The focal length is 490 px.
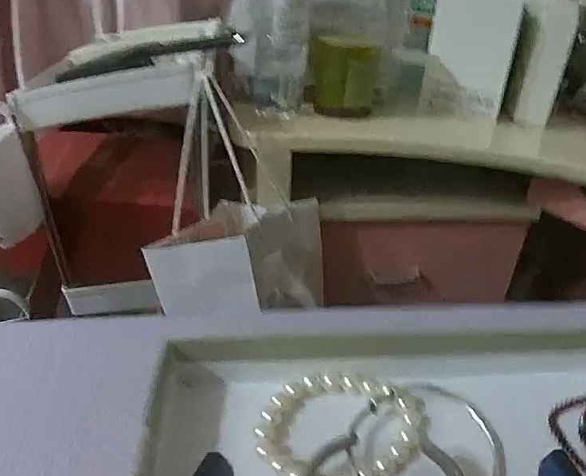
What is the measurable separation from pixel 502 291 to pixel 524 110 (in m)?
0.281

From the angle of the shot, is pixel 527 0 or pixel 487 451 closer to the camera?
pixel 487 451

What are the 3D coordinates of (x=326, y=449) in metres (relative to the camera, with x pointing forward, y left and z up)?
(0.194, -0.012, -0.089)

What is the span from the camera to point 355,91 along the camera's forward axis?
1.826 ft

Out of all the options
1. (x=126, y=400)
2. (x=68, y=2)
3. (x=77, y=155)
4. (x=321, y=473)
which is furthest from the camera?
(x=68, y=2)

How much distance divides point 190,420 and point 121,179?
427 mm

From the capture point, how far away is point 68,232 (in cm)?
54.5

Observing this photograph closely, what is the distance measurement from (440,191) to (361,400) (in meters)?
0.461

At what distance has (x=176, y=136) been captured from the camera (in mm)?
682

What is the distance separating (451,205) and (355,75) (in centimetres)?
20.9

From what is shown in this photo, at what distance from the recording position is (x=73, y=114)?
45.8cm

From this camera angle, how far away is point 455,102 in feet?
2.020

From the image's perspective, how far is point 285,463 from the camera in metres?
0.191

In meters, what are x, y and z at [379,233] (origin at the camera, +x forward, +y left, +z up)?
(0.623, -0.110, 0.006)

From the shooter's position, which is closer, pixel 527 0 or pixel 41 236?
pixel 41 236

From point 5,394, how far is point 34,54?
0.721 meters

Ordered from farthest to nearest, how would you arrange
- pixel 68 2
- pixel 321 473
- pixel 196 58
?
pixel 68 2 → pixel 196 58 → pixel 321 473

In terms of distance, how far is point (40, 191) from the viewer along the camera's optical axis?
48.7 centimetres

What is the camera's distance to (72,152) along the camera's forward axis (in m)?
0.591

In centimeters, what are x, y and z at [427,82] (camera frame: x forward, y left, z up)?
(60.7, -16.7, 21.0)

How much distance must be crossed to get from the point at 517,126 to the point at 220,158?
402mm

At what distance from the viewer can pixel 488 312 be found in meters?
0.275
